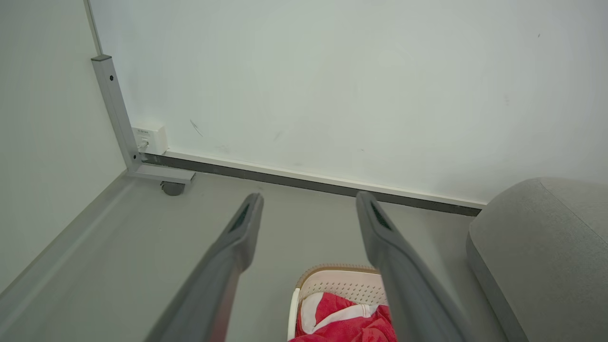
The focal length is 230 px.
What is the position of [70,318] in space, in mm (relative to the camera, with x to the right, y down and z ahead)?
(-475, 278, 436)

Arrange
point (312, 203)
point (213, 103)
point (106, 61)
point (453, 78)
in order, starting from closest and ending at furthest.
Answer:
point (106, 61)
point (453, 78)
point (213, 103)
point (312, 203)

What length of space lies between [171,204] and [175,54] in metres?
0.43

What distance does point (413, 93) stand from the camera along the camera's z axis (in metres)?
0.65

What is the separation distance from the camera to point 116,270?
52.9 centimetres

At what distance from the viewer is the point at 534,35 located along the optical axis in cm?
54.0

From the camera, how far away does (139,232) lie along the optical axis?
0.62 metres

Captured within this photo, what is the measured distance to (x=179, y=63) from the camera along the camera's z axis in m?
0.64

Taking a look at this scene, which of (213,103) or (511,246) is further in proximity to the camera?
(213,103)

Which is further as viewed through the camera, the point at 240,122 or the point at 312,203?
the point at 312,203

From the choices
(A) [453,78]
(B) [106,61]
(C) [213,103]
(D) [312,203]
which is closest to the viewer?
(B) [106,61]

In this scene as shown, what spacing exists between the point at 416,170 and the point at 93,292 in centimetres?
95.1

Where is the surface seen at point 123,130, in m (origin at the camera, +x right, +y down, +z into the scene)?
(-0.494, -0.140, 0.614)

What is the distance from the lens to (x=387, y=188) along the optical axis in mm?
845

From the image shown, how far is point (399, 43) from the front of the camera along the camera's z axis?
22.71 inches

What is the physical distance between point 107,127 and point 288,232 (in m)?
0.56

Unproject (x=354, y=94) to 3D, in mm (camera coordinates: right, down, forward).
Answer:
(142, -251, 660)

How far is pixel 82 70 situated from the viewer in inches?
18.79

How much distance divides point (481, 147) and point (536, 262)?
0.40 metres

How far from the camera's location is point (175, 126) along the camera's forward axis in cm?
75.6

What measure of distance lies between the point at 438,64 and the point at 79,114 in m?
0.88

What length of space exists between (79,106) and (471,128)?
1.03 metres

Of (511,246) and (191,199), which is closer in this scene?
(511,246)
